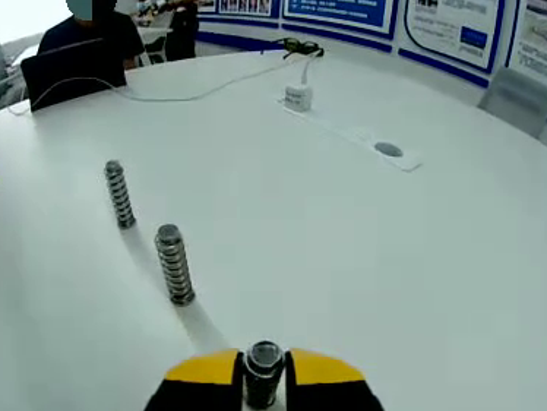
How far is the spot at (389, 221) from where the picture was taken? about 0.264 metres
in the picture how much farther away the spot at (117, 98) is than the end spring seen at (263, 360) about 0.406 metres
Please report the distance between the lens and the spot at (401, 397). about 0.138 metres
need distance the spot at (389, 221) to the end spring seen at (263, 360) about 0.199 metres
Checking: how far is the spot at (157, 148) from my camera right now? about 0.346 metres
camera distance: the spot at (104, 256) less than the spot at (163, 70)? yes
